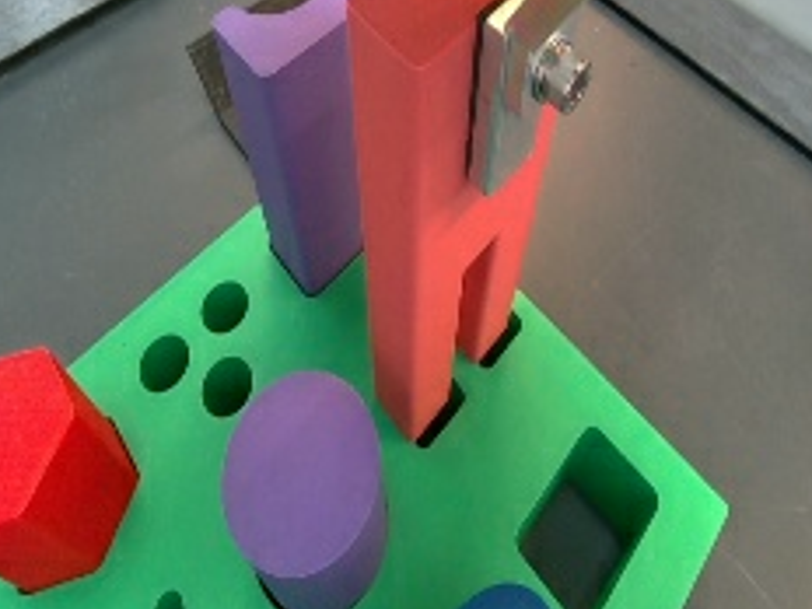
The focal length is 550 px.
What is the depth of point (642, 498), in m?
0.228
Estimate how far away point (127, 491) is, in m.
0.214
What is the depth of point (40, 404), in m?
0.181
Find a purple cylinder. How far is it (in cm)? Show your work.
Pixel: (306, 498)
Opposite edges: (224, 507), (384, 488)
Apparent size = sqrt((384 - 224)^2 + (507 - 488)^2) = 161 px
True size ≈ 4.9 cm
Depth = focal length * true size / apparent size = 550 * 4.9 / 161 = 16.7 cm
